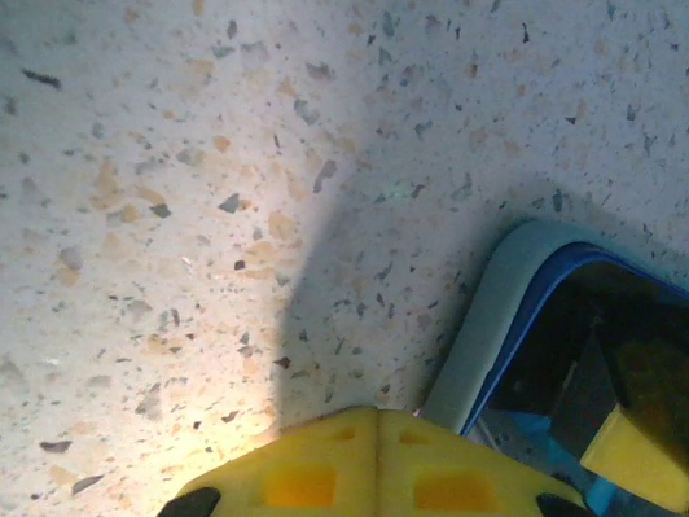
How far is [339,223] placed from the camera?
0.075m

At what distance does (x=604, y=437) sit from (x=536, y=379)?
2.1 centimetres

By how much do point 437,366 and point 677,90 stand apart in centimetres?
8.4

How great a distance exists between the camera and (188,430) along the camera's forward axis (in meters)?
0.074

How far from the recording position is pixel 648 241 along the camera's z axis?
0.410ft

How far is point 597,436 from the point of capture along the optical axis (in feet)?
0.361

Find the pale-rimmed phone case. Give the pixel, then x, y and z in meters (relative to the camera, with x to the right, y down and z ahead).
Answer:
(470, 338), at (0.023, 0.015, 0.091)

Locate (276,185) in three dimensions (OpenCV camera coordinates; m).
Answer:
(-0.009, -0.010, 0.068)

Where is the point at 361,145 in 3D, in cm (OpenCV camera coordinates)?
(0.3, -1.6, 7.3)

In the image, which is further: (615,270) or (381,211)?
(615,270)

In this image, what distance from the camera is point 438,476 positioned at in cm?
7.0

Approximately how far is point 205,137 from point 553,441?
107 millimetres

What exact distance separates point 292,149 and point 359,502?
45mm

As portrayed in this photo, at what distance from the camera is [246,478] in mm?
67

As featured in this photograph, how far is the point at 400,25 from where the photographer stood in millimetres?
70

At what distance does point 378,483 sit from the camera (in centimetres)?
6.5
